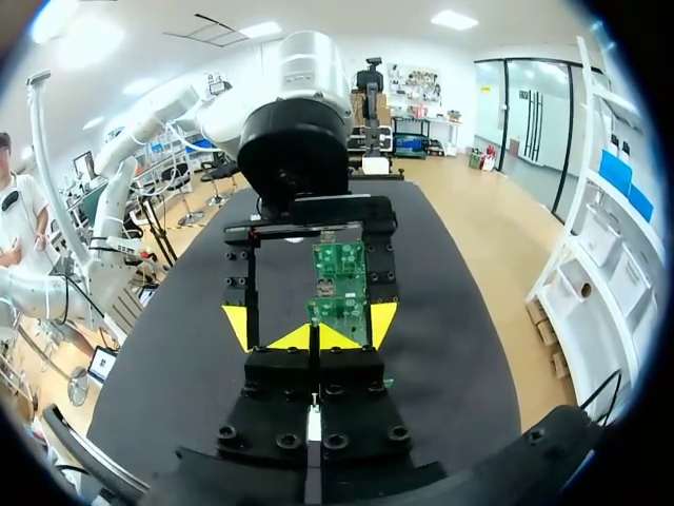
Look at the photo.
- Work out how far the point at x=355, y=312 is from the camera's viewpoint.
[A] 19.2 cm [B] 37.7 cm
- [A]
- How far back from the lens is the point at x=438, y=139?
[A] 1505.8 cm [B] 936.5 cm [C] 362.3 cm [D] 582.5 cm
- [C]
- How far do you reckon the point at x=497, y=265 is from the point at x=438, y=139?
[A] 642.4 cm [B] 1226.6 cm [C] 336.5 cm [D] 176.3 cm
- [C]
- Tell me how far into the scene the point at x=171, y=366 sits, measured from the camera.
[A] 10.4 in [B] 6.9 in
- [A]
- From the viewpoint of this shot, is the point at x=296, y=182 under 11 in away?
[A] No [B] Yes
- [B]
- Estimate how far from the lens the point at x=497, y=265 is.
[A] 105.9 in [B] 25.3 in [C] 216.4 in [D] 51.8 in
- [D]
